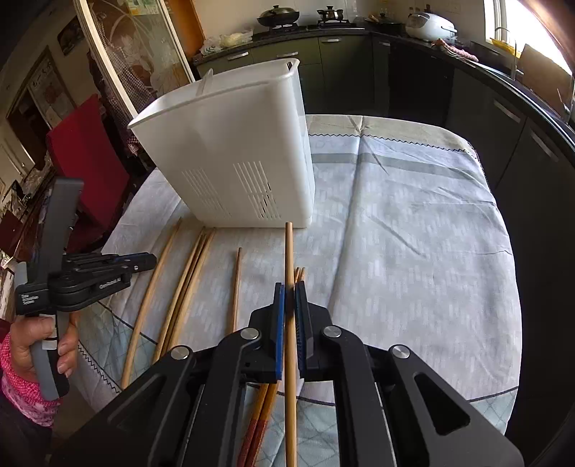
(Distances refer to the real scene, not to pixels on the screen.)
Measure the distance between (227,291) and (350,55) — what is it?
5.590 ft

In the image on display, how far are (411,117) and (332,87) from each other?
2.231 ft

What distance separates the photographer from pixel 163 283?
230mm

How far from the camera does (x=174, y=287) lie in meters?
0.225

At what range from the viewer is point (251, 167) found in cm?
16.4

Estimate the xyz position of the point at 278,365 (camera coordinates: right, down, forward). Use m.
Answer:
(-0.002, 0.040, 0.061)

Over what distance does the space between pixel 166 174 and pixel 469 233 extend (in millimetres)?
323

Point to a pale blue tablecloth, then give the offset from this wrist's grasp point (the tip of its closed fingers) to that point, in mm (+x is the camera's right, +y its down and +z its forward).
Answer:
(413, 234), offset (130, -40, 73)

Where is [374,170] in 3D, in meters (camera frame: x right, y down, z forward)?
(0.113, -0.085, 0.259)

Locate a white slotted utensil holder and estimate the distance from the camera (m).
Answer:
(234,151), 0.150 m

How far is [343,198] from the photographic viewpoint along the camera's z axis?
244 mm

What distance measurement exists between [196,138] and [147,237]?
20.7 cm

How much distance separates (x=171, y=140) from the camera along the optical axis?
0.472 ft

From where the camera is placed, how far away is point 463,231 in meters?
0.189

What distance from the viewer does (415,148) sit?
0.271 m

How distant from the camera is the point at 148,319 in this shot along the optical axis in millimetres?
207

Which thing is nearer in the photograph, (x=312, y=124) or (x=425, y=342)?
(x=425, y=342)

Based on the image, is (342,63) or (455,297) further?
(342,63)
